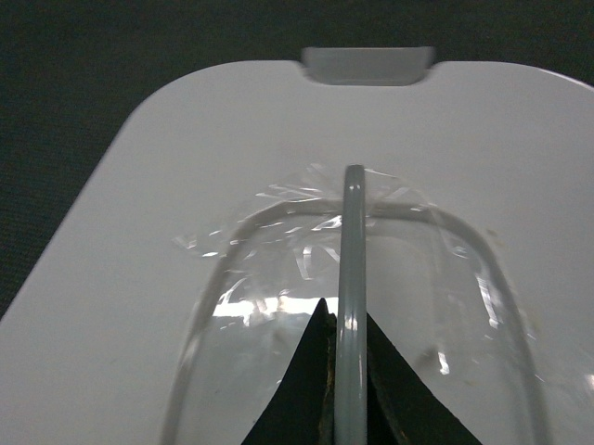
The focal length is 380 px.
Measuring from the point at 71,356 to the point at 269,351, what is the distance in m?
0.064

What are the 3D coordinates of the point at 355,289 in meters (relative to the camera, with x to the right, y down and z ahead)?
(0.010, 0.013, 0.081)

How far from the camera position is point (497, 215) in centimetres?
13.8

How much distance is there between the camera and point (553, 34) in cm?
20.4

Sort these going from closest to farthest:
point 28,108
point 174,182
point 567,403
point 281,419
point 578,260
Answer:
point 281,419 < point 567,403 < point 578,260 < point 174,182 < point 28,108

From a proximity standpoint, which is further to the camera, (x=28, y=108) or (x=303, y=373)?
(x=28, y=108)

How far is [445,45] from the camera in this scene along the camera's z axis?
0.202 meters

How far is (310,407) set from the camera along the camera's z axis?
0.063 meters

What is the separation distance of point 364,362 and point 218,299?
70 millimetres

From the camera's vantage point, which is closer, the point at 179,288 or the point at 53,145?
the point at 179,288

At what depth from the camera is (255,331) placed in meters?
0.121

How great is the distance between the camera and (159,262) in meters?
0.139

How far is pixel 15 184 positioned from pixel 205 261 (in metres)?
0.115

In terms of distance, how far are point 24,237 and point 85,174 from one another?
0.125ft

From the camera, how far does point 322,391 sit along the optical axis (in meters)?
0.066

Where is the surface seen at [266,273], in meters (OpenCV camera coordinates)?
(-0.014, 0.015, 0.131)

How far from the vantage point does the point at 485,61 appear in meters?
0.197

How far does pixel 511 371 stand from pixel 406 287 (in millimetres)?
38

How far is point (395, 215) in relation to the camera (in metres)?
0.142

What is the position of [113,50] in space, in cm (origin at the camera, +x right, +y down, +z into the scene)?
(-12.8, -12.1, 24.7)

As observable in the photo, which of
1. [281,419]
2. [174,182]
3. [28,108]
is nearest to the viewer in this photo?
[281,419]

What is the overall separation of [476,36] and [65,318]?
0.789ft

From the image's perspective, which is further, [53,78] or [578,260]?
[53,78]
